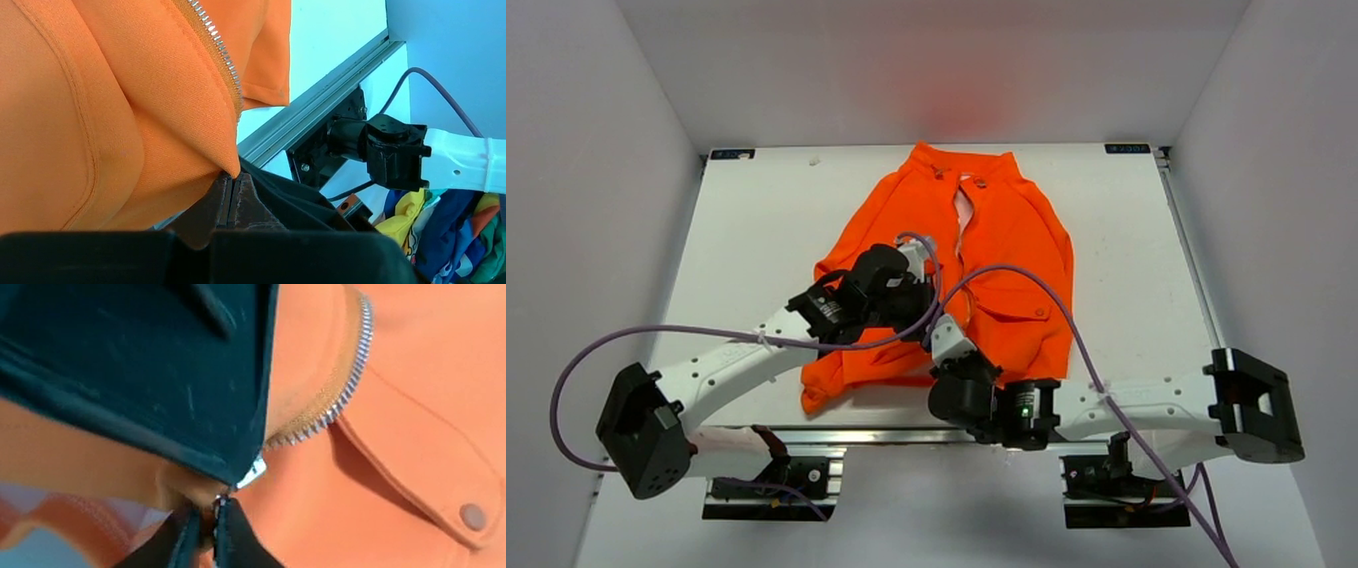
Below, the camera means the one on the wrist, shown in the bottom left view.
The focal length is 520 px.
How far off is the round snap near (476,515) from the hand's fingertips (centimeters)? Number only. 19.8
